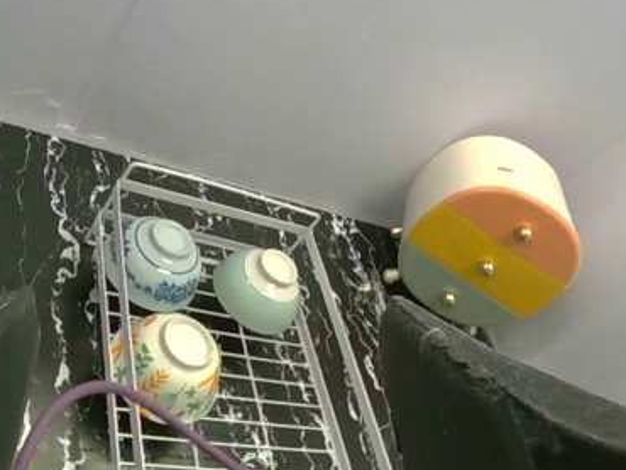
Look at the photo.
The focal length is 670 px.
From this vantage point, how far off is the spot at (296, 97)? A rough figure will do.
Around 0.93 m.
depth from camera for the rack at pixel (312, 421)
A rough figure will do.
Around 0.79 m.
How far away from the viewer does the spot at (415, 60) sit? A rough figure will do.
Around 0.93 m.
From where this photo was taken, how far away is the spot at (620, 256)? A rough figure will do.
Around 1.07 m.
